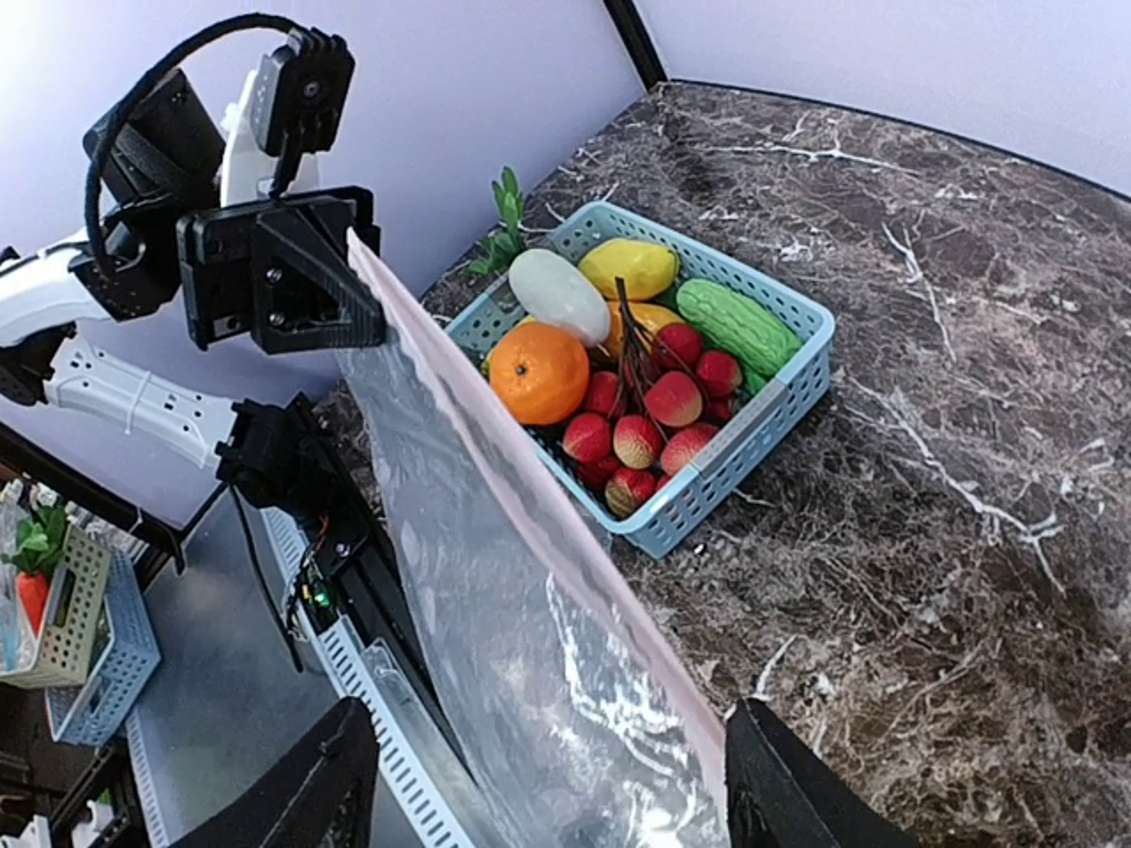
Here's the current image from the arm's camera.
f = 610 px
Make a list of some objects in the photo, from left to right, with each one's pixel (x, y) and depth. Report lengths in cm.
1. beige plastic basket: [73, 610]; 56.7 cm
2. light blue plastic basket: [91, 714]; 56.5 cm
3. orange fruit: [539, 371]; 41.1 cm
4. red lychee: [587, 439]; 42.9 cm
5. red lychee: [594, 476]; 46.2 cm
6. red lychee: [603, 396]; 44.8 cm
7. red lychee: [628, 490]; 42.9 cm
8. red lychee: [637, 442]; 42.0 cm
9. orange fruit: [654, 318]; 48.8 cm
10. red lychee: [674, 400]; 40.7 cm
11. red lychee: [675, 345]; 44.1 cm
12. red lychee: [688, 442]; 39.3 cm
13. red lychee: [718, 371]; 43.3 cm
14. red lychee: [720, 410]; 44.7 cm
15. green cucumber: [732, 322]; 42.7 cm
16. light blue plastic basket: [743, 444]; 39.8 cm

